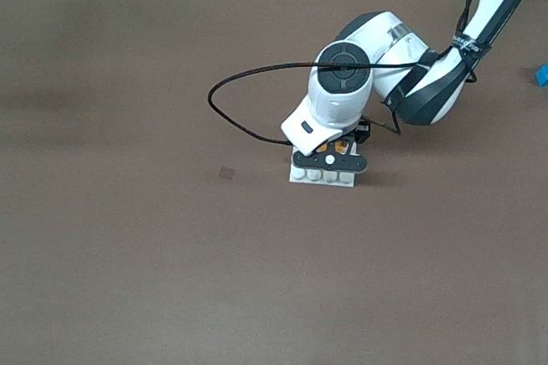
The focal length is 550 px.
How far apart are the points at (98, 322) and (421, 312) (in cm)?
60.2
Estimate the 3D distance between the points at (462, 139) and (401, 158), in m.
0.136
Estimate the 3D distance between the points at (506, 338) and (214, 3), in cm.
92.7
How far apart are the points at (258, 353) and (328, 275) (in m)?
0.191
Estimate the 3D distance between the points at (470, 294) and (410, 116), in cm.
44.8
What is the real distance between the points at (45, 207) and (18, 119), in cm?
20.9
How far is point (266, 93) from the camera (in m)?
1.169
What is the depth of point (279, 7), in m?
1.231
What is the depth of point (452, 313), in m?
1.022
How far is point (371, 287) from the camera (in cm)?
103.8
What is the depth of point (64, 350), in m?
1.002
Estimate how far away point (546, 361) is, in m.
0.987
